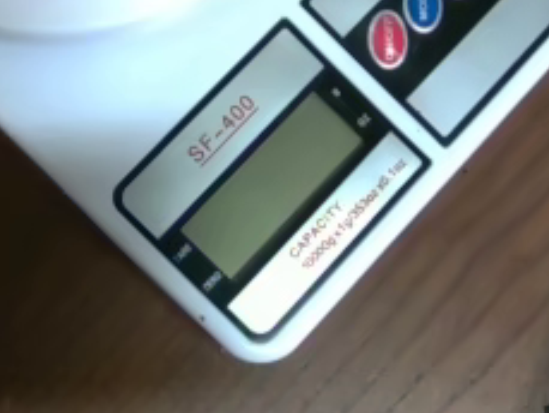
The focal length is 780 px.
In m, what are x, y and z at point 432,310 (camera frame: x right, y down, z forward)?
(0.043, 0.029, 0.224)

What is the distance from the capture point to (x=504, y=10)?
0.223 meters

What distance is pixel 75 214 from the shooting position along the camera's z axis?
21.4cm

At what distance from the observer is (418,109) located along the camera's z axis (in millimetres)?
216

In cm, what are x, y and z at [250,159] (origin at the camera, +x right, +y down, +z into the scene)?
(-0.7, -1.2, 20.4)

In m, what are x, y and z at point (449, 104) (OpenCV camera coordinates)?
(0.046, -0.028, 0.218)

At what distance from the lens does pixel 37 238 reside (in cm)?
21.2

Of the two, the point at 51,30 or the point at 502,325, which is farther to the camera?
the point at 502,325

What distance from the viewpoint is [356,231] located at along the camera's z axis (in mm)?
209

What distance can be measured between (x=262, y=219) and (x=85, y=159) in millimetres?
48

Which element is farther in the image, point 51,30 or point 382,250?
point 382,250

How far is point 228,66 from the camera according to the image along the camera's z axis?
0.205 meters

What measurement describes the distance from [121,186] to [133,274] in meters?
0.030

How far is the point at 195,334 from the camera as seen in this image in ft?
0.702

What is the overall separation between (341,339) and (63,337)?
0.250 feet

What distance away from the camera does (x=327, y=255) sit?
0.207m

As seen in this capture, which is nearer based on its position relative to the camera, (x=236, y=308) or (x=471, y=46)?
(x=236, y=308)

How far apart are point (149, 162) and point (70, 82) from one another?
29mm

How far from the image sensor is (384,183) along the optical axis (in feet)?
0.695

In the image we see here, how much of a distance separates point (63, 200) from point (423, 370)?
0.110 m

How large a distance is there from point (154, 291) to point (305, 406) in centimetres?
5.1
